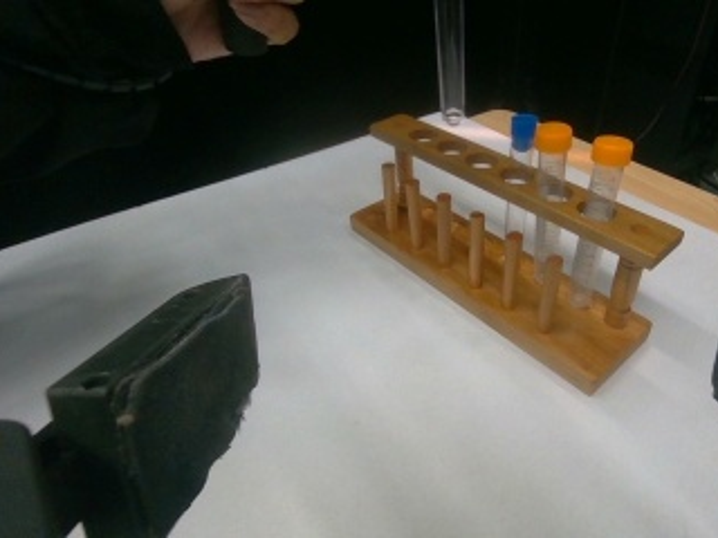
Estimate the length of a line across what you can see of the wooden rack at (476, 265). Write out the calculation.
Physical span: about 10.1 cm
Edge pixels: (475, 312), (534, 171)
Span in pixels = sqrt((534 - 475)^2 + (312 - 171)^2) = 153 px
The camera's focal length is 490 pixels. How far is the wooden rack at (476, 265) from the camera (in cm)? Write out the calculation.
Distance from the camera = focal length * physical span / span in pixels = 490 * 10.1 / 153 = 32.3 cm
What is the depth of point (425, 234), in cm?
38.8
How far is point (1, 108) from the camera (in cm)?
24.6
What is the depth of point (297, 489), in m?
0.24
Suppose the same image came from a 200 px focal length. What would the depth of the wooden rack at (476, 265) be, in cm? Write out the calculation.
Distance from the camera = focal length * physical span / span in pixels = 200 * 10.1 / 153 = 13.2 cm
